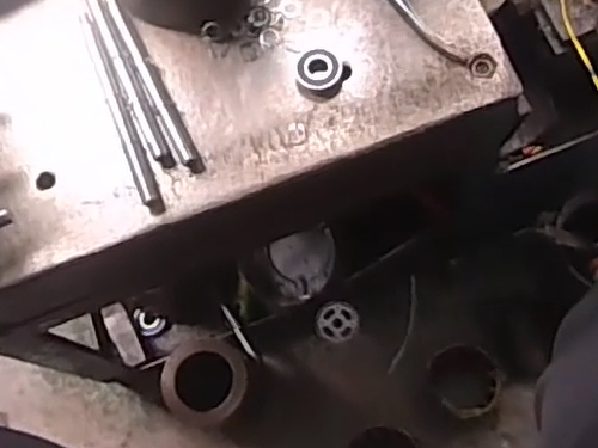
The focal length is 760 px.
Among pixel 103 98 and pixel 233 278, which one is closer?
pixel 103 98

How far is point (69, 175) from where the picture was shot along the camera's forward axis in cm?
55.8

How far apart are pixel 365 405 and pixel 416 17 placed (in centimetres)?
51.3

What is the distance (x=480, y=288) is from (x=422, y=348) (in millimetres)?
103

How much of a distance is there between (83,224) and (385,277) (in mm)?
470

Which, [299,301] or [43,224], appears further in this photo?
[299,301]

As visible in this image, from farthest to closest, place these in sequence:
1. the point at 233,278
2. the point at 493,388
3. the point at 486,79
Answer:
the point at 233,278 > the point at 493,388 > the point at 486,79

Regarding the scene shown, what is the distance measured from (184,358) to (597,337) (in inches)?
18.00

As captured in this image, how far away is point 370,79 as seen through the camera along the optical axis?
0.55m

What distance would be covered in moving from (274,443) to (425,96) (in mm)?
519

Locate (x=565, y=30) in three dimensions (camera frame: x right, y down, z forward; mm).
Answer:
(232, -169, 641)

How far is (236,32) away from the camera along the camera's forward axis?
57.3 centimetres

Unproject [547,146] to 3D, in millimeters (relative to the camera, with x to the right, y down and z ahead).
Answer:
(238, -74, 713)

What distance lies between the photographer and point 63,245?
542mm

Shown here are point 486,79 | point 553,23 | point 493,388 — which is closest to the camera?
point 486,79

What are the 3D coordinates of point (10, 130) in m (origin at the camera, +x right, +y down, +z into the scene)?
(-0.212, -0.069, 0.580)

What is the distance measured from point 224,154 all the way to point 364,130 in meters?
0.10

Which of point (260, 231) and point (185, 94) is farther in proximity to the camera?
point (260, 231)

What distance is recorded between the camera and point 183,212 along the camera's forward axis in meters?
0.54

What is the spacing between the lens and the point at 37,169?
1.853 feet

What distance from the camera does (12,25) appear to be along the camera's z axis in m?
0.59

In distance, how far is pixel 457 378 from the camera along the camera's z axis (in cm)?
88.5

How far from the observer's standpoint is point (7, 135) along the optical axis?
57.8 cm
